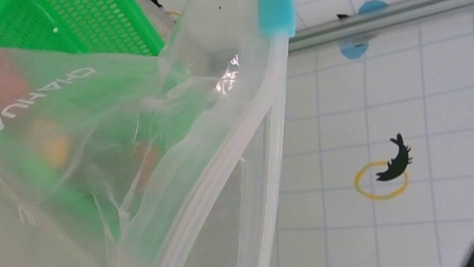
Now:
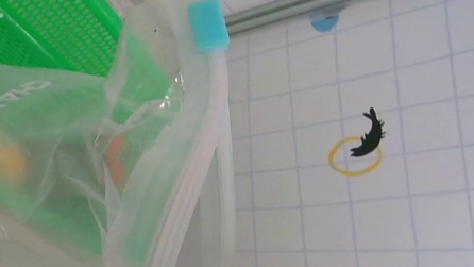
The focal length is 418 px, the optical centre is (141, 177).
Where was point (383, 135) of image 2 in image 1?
[409, 161]
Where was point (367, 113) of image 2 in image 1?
[394, 138]
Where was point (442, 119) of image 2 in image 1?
[471, 147]
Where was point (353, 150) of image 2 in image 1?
[379, 174]
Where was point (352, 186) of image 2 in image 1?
[377, 210]
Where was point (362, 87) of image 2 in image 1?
[390, 113]
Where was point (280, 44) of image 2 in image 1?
[309, 69]
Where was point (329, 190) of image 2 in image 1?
[354, 213]
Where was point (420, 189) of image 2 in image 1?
[447, 216]
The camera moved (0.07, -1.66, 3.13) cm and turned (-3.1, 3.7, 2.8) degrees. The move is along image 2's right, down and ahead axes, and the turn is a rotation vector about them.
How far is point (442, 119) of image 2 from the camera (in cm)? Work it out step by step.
In image 1: (471, 147)
Lens distortion: too large to triangulate
Depth by eye ≈ 63.6 cm
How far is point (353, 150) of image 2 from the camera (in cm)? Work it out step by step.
In image 1: (379, 174)
Lens distortion: small
With the camera's turn undone = (379, 174) rotated by (3.1, -3.7, -2.8) degrees = (344, 141)
Shift in x = 344 - 353 = -9 px, too small to triangulate
Depth by eye ≈ 69.9 cm
